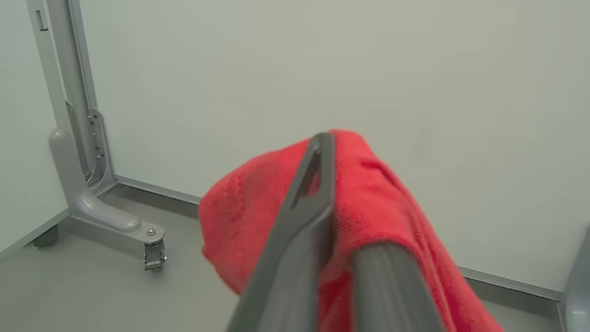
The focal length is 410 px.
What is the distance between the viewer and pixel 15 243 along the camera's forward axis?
2.533 ft

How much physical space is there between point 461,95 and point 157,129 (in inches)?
23.31

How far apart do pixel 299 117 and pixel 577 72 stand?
42.5cm

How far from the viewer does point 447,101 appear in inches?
23.81

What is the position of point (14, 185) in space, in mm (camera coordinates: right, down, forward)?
(-481, 32, 738)

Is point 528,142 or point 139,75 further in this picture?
point 139,75

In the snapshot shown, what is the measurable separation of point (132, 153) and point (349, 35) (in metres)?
0.557

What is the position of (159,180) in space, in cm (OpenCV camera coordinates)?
(-29.2, 3.0, 92.4)

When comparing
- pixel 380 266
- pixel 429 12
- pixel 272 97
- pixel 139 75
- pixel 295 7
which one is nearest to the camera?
pixel 380 266

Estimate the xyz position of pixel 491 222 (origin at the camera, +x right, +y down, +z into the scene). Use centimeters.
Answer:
(32.3, 9.3, 67.2)

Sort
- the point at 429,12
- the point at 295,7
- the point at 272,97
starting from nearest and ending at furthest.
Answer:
the point at 429,12
the point at 295,7
the point at 272,97

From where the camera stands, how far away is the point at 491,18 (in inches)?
20.75

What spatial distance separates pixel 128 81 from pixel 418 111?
0.568 m

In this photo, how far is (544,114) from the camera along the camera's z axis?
22.06 inches

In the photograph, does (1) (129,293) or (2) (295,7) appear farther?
(1) (129,293)

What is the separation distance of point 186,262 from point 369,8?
59.2 cm

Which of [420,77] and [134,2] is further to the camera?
[134,2]

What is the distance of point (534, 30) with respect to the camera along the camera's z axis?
1.685ft

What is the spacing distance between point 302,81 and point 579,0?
16.20 inches

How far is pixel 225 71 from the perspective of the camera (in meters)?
0.729

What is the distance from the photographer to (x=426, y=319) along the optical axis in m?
0.063

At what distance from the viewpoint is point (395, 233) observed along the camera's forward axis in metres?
0.076

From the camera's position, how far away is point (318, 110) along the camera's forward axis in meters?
0.695
